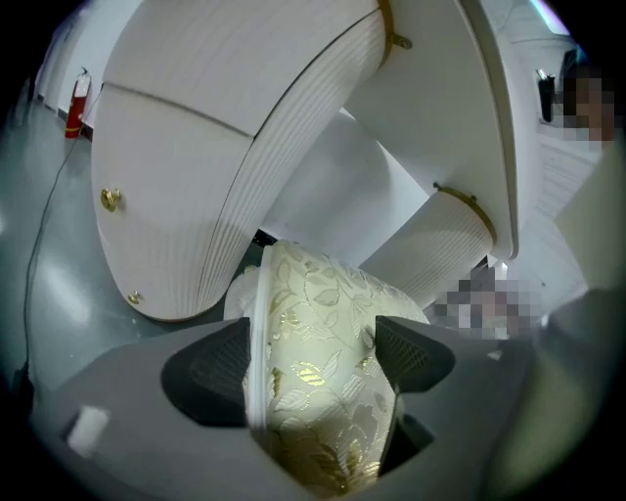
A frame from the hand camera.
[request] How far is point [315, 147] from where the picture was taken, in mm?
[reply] 539 mm
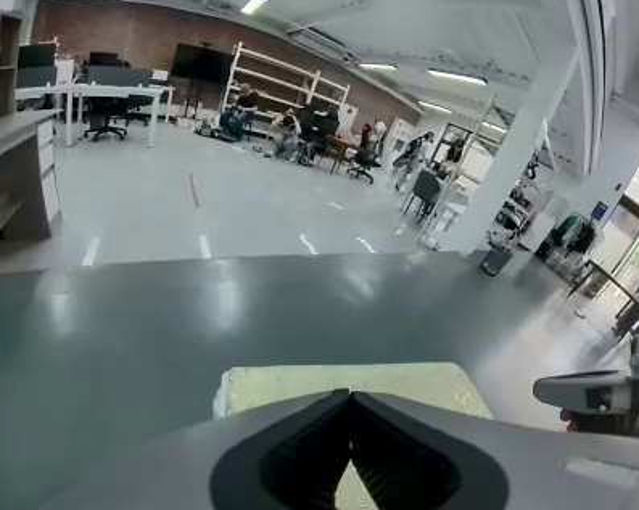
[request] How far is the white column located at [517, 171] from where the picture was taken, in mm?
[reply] 1845 mm
